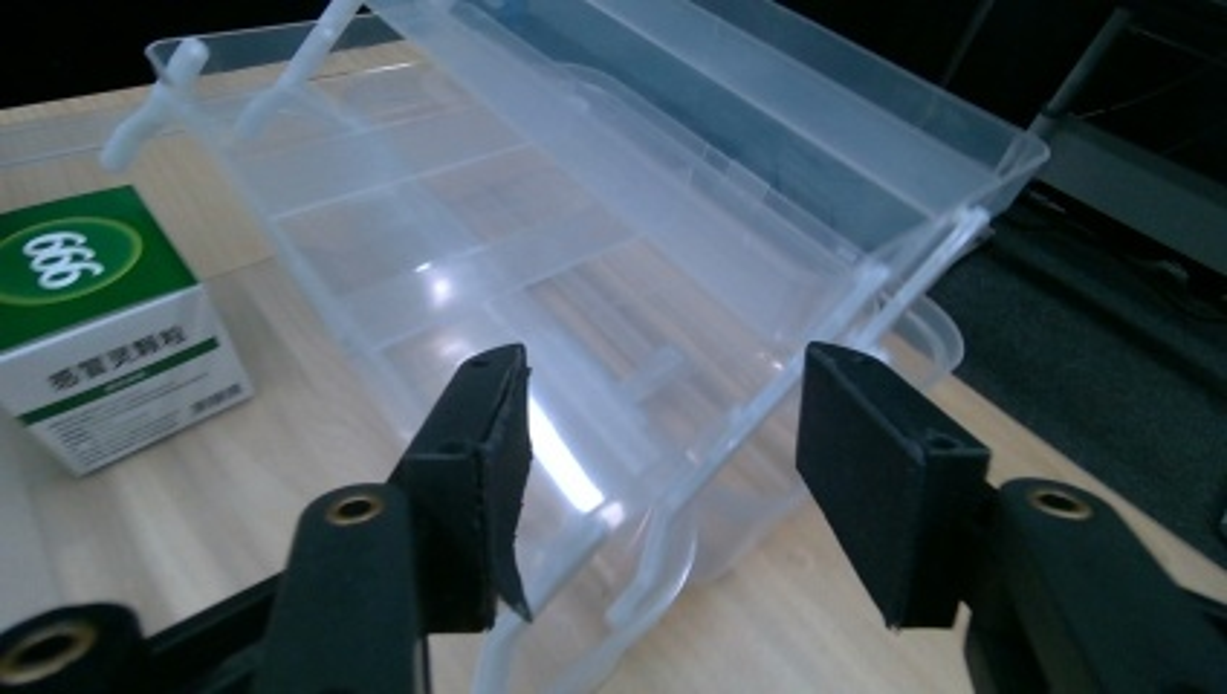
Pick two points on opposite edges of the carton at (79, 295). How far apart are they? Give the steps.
Physical span ≈ 11.2 cm
Endpoints: (37, 207), (151, 444)
Span in the image = √((151 - 37)² + (444 - 207)²) = 263 px
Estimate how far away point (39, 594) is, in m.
0.243
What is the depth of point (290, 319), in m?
0.350
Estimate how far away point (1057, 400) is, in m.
1.359
